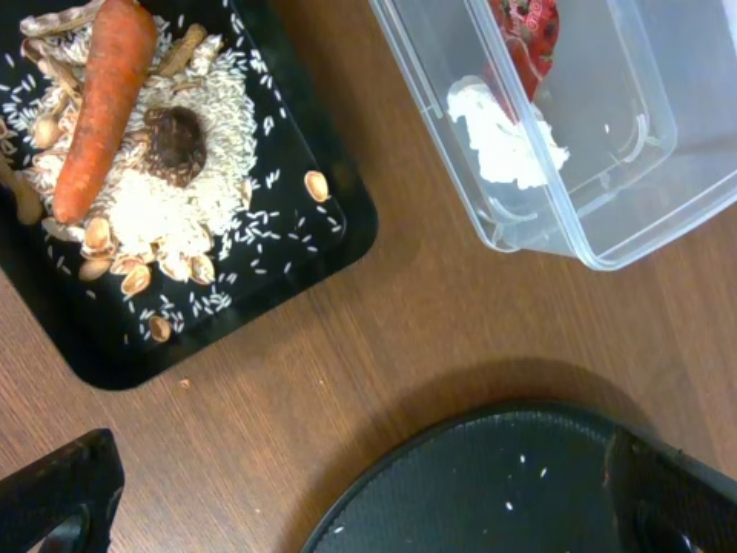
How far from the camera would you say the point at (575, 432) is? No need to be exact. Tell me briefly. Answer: 392 mm, roughly.
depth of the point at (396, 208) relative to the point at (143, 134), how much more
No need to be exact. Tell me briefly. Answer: Roughly 66 mm farther from the camera.
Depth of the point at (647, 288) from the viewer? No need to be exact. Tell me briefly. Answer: Looks like 408 mm.
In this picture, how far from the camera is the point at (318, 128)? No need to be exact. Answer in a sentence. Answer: It's 303 mm away.
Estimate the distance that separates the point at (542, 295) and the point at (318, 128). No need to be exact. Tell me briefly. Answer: 208 mm
